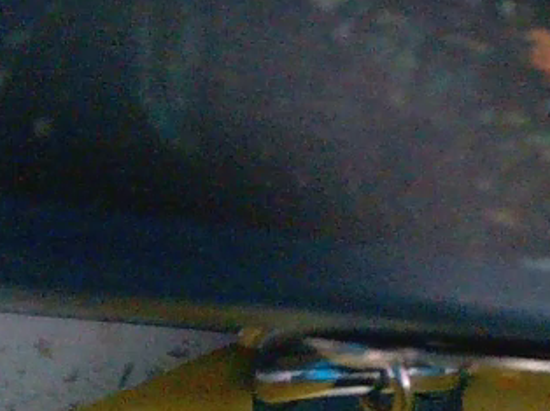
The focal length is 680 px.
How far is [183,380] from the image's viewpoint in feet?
0.274

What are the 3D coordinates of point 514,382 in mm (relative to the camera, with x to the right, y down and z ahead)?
(28, 21, 80)

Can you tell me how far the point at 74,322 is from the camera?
9.8 centimetres

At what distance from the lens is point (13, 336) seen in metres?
0.096

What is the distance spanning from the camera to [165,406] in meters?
0.077

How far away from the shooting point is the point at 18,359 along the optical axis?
0.096 m

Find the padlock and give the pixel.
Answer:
(351, 392)

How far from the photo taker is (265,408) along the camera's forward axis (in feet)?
0.274

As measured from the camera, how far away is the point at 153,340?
10.0 centimetres

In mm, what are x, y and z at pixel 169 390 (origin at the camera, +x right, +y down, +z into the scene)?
(-12, 21, 80)

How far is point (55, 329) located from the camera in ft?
0.320
